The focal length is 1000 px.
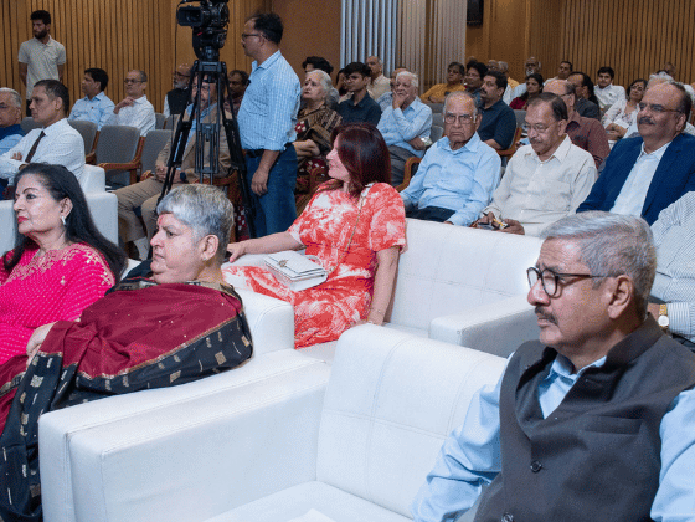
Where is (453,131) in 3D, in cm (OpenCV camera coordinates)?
(54, -66, 507)

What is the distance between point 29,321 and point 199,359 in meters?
0.67

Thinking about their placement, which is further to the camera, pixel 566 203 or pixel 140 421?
pixel 566 203

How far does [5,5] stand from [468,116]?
7.95 m

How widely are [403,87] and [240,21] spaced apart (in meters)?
4.95

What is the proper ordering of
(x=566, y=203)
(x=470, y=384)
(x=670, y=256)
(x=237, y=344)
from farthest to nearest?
(x=566, y=203) > (x=670, y=256) > (x=237, y=344) > (x=470, y=384)

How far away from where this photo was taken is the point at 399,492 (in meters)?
2.31

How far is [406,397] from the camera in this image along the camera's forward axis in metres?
2.28

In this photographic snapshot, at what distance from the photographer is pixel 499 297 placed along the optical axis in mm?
3462

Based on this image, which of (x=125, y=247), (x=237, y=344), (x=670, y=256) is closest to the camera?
(x=237, y=344)

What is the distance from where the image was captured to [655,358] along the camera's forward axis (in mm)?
1661

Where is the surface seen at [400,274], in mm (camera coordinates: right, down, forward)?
(198, 50, 3745)

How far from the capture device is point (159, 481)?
2.20 meters

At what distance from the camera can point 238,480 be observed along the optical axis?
237 centimetres

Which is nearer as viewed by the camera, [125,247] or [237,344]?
[237,344]

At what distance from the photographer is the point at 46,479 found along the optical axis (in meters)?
2.26

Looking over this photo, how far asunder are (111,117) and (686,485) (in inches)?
311

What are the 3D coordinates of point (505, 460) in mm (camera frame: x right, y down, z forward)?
(280, 353, 1758)

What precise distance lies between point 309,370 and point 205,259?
0.44 metres

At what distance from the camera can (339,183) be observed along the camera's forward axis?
3804mm

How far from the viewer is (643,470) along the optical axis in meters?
1.62

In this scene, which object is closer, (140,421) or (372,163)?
(140,421)

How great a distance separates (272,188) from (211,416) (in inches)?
138
